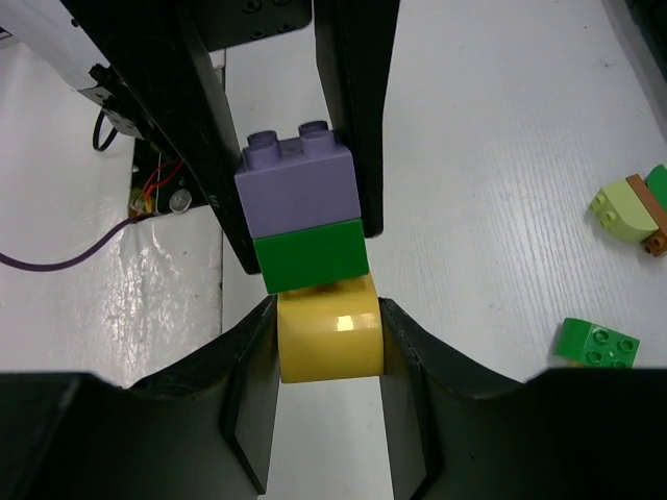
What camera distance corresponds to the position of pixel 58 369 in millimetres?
462

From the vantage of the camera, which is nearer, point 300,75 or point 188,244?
point 188,244

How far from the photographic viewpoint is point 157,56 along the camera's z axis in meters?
0.089

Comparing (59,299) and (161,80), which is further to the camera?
(59,299)

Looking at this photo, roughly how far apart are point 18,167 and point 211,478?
0.706 metres

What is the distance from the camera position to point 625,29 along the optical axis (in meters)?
0.397

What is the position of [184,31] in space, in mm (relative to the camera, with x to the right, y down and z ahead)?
(-32, -48, 90)

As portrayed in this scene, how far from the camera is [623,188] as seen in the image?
0.324 metres

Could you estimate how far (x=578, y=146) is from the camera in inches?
14.78

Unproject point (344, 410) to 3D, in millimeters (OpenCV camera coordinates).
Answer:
(13, 144, 361)

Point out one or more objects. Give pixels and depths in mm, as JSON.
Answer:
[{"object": "lone green brick", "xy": [597, 342], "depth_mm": 299}]

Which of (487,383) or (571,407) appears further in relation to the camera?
(487,383)

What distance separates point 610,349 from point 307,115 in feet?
1.215

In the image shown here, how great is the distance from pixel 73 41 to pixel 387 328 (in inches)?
14.87

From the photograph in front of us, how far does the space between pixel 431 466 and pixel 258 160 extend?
0.264 feet

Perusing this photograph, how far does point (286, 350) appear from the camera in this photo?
122 millimetres

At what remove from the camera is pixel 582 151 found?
37.3cm

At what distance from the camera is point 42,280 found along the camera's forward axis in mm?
513
